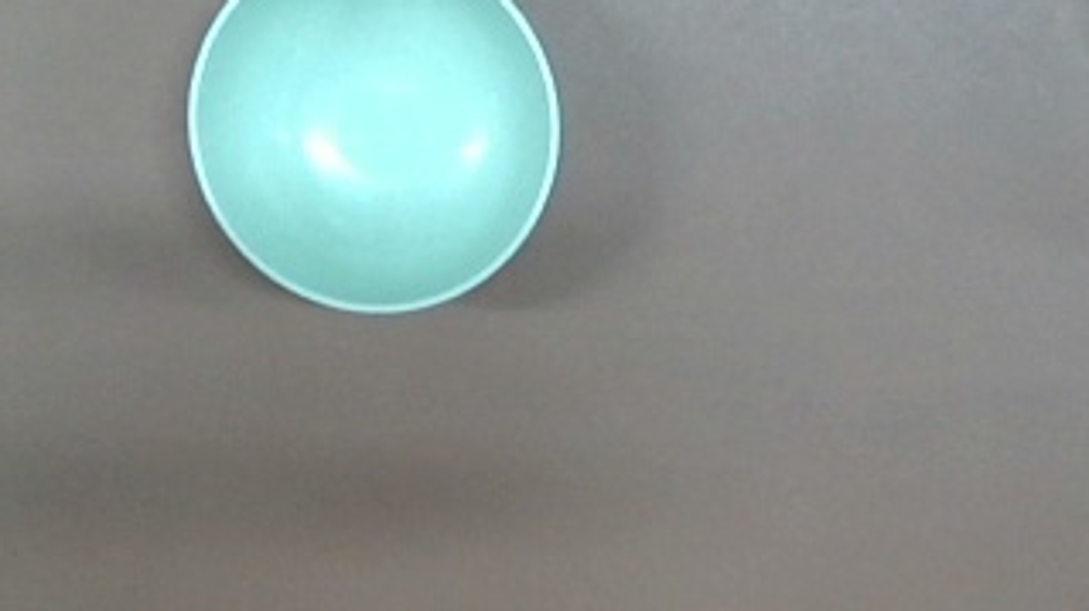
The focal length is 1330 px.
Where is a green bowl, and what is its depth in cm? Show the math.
Location: (377, 114)
Edge pixels: (192, 124), (558, 124)
Apparent span = 558 − 192 = 366 px
Actual span ≈ 13.6 cm
Distance = focal length × actual span / apparent span = 1330 × 13.6 / 366 = 49.4 cm
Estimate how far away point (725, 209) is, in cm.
53.5
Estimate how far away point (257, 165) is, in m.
0.510
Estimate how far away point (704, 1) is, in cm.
51.4
